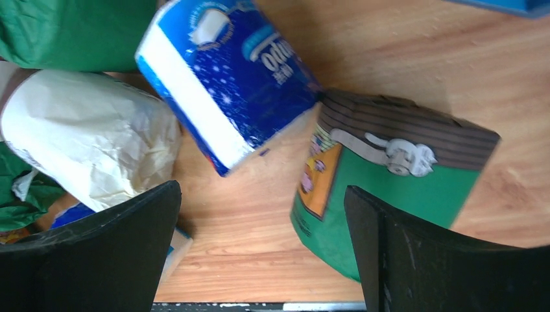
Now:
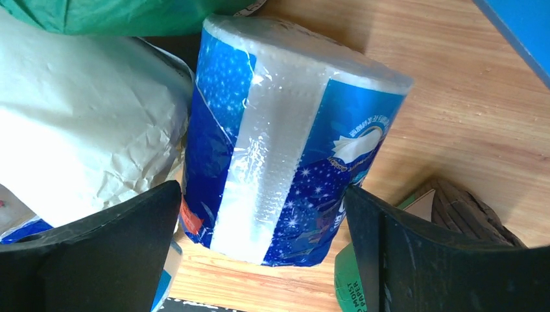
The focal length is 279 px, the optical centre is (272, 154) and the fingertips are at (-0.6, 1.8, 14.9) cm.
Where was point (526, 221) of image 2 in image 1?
[469, 103]
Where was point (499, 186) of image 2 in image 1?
[413, 81]
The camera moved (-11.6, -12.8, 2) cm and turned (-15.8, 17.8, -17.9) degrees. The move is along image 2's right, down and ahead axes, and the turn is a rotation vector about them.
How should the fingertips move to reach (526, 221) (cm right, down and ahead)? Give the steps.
Same point in image 1: (469, 103)
Lens distortion: small
Without the rotation = (469, 103) rotated by (15.8, -17.8, 17.9) degrees = (384, 80)
Disparity in x = 384 - 526 = -142 px
Pixels from centre = 384 - 272 = 112 px
Depth = (focal length × move right - pixels from centre × move ahead) / disparity = (279 × (-11.6) - 112 × 2) / (-142) = (-3236.4 - 224) / (-142) = -3460.4 / (-142) = 24.4 cm
Right of the camera ≈ 22.5 cm
Down from the camera ≈ 5.9 cm
Offset = (right, down, depth) - fingertips = (22.5, 5.9, 24.4) - (-0.6, 1.8, 14.9) = (23.1, 4.1, 9.5) cm
Would closing now pinch that exact spot? no
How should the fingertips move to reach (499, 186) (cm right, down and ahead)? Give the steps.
Same point in image 1: (413, 81)
Lens distortion: small
Without the rotation = (413, 81) rotated by (15.8, -17.8, 17.9) degrees = (351, 40)
Disparity in x = 351 - 499 = -148 px
Pixels from centre = 351 - 272 = 79 px
Depth = (focal length × move right - pixels from centre × move ahead) / disparity = (279 × (-11.6) - 79 × 2) / (-148) = (-3236.4 - 158) / (-148) = -3394.4 / (-148) = 22.9 cm
Right of the camera ≈ 18.9 cm
Down from the camera ≈ 2.7 cm
Offset = (right, down, depth) - fingertips = (18.9, 2.7, 22.9) - (-0.6, 1.8, 14.9) = (19.5, 0.9, 8.0) cm
Would closing now pinch that exact spot? no
